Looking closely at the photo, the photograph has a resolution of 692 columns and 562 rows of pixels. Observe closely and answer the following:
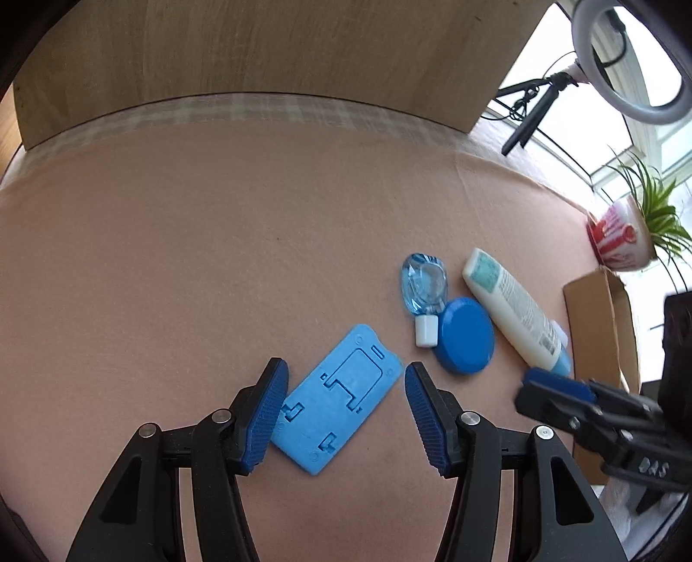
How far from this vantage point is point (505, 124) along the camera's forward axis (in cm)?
40.1

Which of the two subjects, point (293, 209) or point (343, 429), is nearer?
point (343, 429)

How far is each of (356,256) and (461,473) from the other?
0.135 meters

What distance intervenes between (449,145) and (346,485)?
338 mm

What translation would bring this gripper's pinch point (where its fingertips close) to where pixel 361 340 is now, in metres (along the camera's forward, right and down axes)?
(0.019, 0.010, -0.006)

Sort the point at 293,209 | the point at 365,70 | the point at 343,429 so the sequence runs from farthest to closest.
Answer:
the point at 365,70, the point at 293,209, the point at 343,429

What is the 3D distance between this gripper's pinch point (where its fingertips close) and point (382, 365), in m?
0.029

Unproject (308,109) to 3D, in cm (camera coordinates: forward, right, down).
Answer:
(20.1, -3.3, -16.4)

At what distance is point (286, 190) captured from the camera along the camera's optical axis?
16.6 centimetres

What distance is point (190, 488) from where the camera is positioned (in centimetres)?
9.1

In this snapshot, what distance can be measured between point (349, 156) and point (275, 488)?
233 mm

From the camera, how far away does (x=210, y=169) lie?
0.151m

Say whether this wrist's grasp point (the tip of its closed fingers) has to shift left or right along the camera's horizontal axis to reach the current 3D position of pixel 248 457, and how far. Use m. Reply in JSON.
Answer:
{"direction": "left", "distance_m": 0.028}

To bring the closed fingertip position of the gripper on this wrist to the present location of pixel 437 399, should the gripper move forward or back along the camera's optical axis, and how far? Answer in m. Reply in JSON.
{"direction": "back", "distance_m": 0.042}

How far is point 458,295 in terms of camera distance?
189 millimetres

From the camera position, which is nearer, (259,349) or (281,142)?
(259,349)

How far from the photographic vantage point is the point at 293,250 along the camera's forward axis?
6.10 inches

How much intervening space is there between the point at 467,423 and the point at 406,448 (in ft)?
0.281

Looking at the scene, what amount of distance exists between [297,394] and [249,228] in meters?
0.099

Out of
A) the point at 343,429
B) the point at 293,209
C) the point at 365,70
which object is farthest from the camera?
the point at 365,70

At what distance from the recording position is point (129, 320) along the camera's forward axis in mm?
109

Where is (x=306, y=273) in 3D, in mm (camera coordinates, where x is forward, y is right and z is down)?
(153, -22, -9)

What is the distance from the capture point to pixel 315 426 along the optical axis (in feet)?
0.409

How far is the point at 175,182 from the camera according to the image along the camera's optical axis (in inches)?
5.51

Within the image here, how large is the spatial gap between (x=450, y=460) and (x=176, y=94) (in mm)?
321

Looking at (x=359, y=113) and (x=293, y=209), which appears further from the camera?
(x=359, y=113)

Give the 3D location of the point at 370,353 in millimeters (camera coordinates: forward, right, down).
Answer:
(148, 15, 36)
